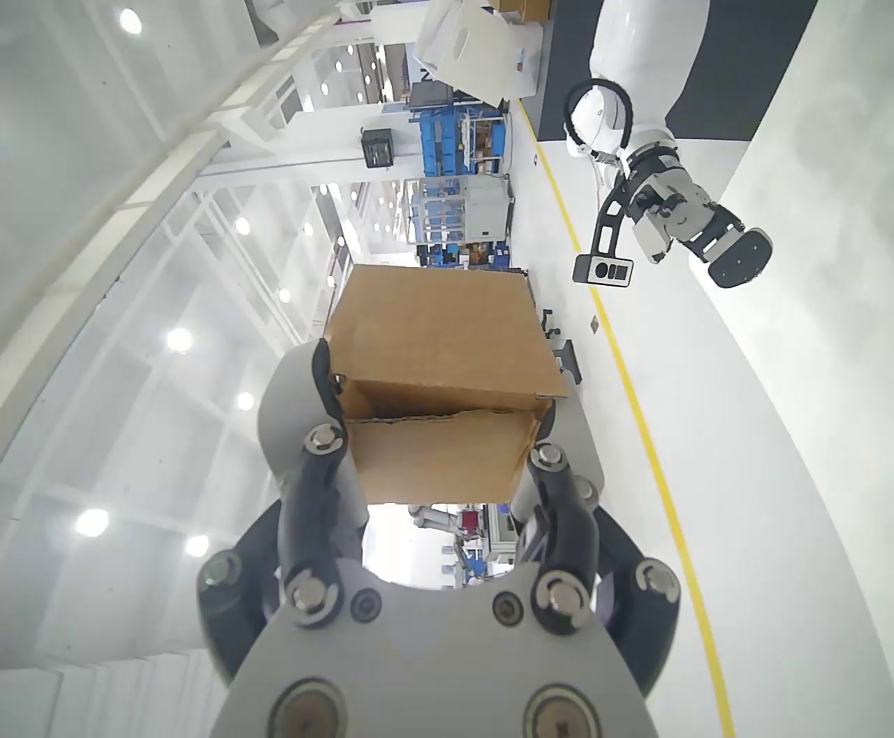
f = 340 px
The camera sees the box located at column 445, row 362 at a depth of 4.4 in.
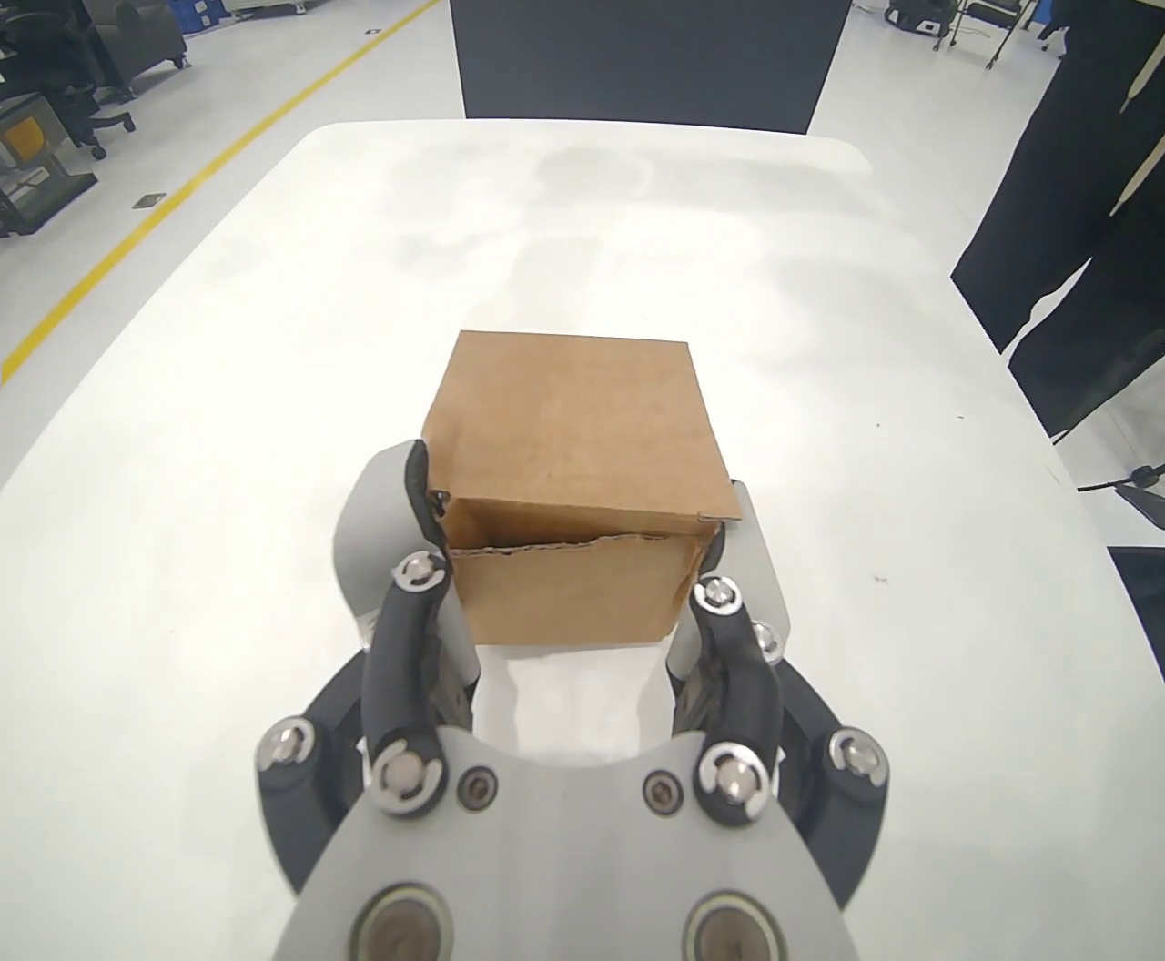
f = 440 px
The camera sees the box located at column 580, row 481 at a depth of 4.3 in.
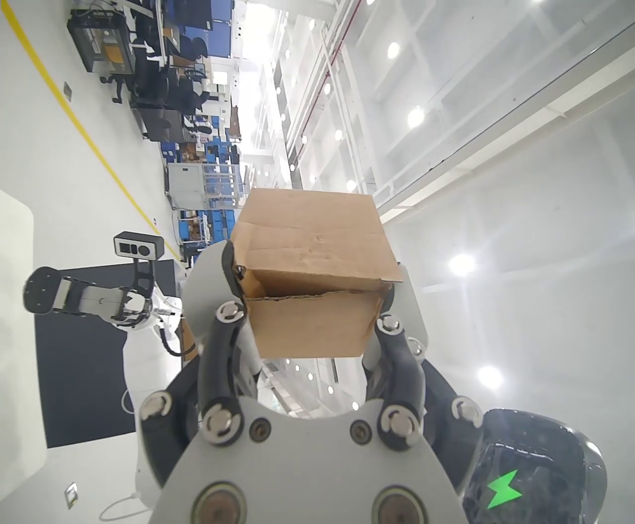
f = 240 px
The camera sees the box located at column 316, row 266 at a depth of 4.1 in.
